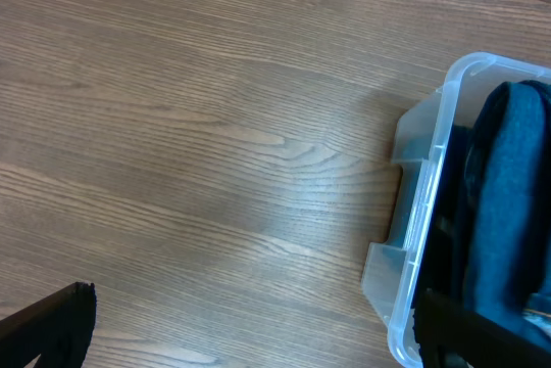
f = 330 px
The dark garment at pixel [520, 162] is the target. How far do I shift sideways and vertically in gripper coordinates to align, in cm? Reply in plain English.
Move 22 centimetres to the right and 3 centimetres down.

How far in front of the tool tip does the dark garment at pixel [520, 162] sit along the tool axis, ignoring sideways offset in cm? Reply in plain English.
That'd be 18 centimetres.

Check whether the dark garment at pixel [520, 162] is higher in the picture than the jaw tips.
Yes.

